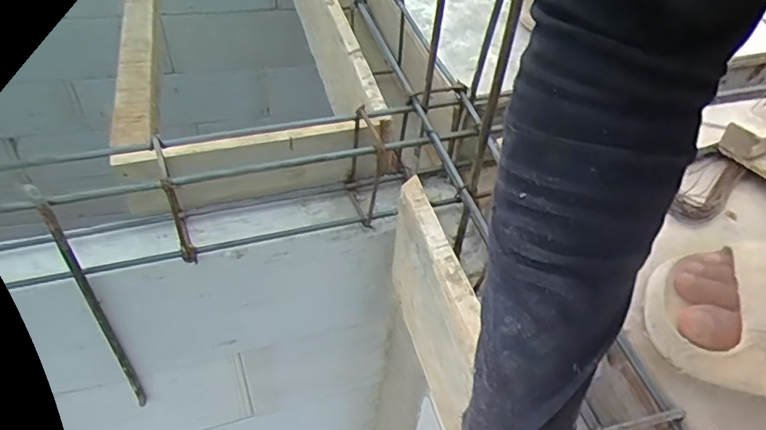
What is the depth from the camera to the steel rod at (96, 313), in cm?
60.9
